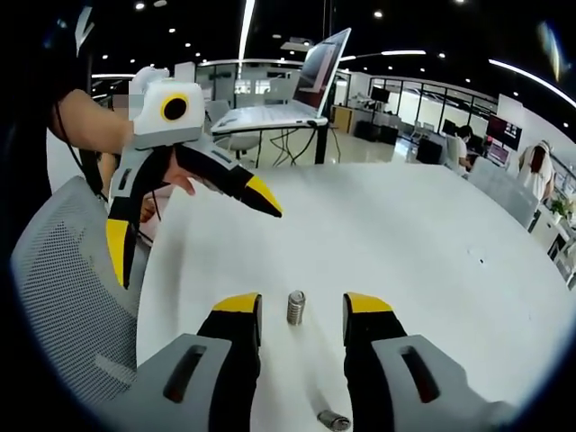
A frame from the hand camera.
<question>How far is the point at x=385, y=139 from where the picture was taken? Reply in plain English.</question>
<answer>Maybe 446.4 cm.</answer>
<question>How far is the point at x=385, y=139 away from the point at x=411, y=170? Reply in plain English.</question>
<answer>Best guess: 465.0 cm.</answer>
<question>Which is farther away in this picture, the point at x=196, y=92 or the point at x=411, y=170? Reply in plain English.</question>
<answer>Looks like the point at x=411, y=170.</answer>
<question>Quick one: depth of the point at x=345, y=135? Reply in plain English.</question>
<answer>I'd estimate 460.2 cm.</answer>
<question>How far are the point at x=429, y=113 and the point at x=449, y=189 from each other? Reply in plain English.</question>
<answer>Looks like 555.5 cm.</answer>
